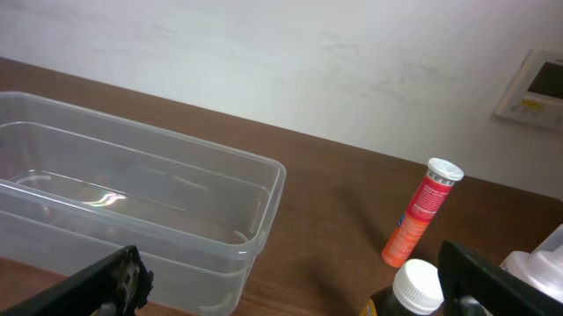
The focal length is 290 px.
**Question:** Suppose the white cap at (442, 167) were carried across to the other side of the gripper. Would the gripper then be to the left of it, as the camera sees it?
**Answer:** no

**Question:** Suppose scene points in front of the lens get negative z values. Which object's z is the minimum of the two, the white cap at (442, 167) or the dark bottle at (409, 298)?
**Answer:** the white cap

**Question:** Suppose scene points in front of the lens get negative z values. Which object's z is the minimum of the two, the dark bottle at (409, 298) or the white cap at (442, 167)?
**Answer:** the white cap

